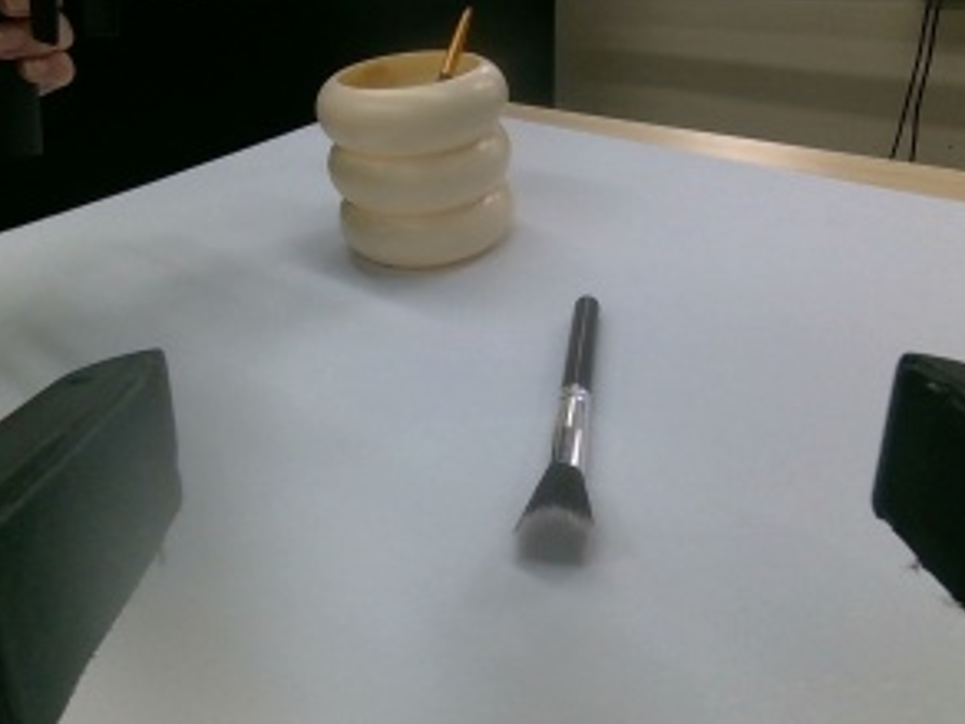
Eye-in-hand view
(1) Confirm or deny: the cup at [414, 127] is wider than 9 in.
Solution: No.
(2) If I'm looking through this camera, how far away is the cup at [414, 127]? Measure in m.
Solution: ~0.349 m.
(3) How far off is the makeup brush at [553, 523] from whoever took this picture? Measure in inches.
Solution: ~9.2 in.
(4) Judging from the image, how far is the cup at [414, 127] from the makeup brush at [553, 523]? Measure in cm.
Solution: ~20.5 cm.
